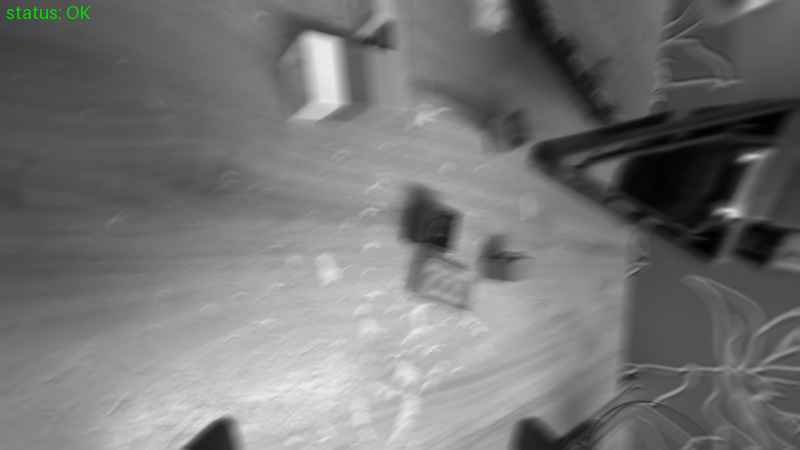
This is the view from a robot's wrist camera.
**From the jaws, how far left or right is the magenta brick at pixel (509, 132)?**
Approximately 120 mm right.

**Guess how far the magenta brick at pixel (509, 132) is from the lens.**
271 mm from the camera.

